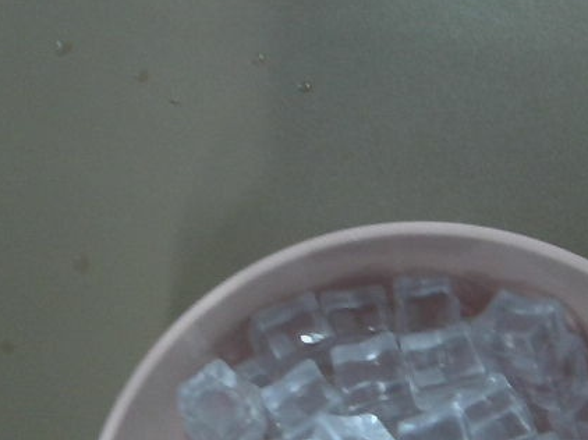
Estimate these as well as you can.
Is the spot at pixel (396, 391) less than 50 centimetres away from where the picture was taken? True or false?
True.
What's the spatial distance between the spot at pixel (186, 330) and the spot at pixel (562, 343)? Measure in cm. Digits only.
12.0
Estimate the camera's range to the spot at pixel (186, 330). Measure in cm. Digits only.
19.6
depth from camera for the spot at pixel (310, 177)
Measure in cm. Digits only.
28.8
